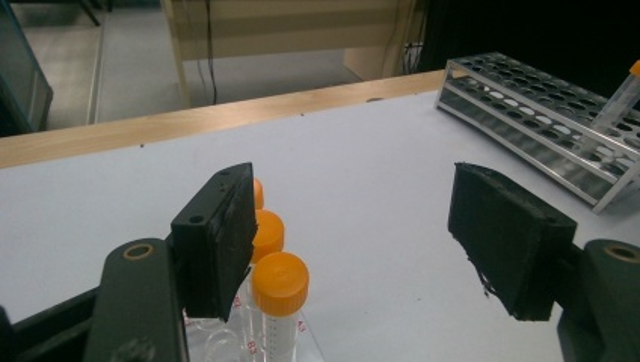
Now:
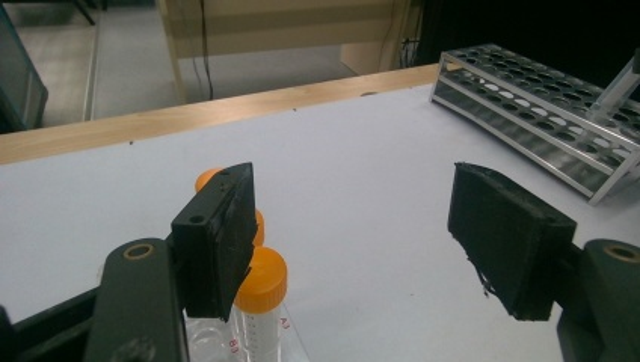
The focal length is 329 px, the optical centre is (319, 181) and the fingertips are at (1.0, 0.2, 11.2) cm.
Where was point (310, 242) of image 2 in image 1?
[320, 246]
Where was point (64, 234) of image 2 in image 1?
[75, 236]
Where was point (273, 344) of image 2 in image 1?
[290, 346]
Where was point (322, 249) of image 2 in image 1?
[332, 253]
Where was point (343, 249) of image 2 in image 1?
[352, 253]
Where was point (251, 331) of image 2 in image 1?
[271, 333]
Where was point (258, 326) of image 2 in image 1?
[279, 329]
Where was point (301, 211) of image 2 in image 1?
[311, 216]
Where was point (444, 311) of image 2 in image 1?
[450, 314]
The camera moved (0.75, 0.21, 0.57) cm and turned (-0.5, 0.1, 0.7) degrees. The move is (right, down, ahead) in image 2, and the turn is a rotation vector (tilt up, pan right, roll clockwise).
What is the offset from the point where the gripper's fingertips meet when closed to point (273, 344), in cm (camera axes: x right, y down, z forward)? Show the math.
Same point in image 1: (290, 346)
Lens distortion: small
With the camera's turn undone = (290, 346) rotated by (0.5, -0.1, -0.7) degrees = (292, 343)
Shift in x = 292 − 273 = 19 px
Pixels from centre = 292 − 319 = -27 px
Depth = (focal length × move right − pixels from centre × move ahead) ÷ shift = (329 × 0.75 − (-27) × 0.57) ÷ 19 = (246.75 − (-15.39)) ÷ 19 = 262.14 ÷ 19 = 13.8 cm
Right of the camera = (x − centre x) × depth ÷ focal length = (273 − 319) × 13.8 ÷ 329 = -1.9 cm
Down from the camera = (y − centre y) × depth ÷ focal length = (344 − 181) × 13.8 ÷ 329 = 6.8 cm
Offset = (right, down, depth) − fingertips = (-1.9, 6.8, 13.8) − (1.0, 0.2, 11.2) = (-2.9, 6.6, 2.6) cm
Would closing now pinch that exact spot? no
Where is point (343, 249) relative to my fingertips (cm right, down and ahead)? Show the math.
Same point in image 1: (352, 253)
Lens distortion: small
With the camera's turn undone = (352, 253) rotated by (0.5, -0.1, -0.7) degrees = (352, 250)
Shift in x = 352 − 343 = 9 px, too small to triangulate
Depth by eye ≈ 27.1 cm
Right of the camera = (x − centre x) × depth ÷ focal length = (343 − 319) × 27.1 ÷ 329 = 2.0 cm
Down from the camera = (y − centre y) × depth ÷ focal length = (249 − 181) × 27.1 ÷ 329 = 5.6 cm
Offset = (right, down, depth) − fingertips = (2.0, 5.6, 27.1) − (1.0, 0.2, 11.2) = (1.0, 5.4, 15.9) cm
Would closing now pinch that exact spot? no
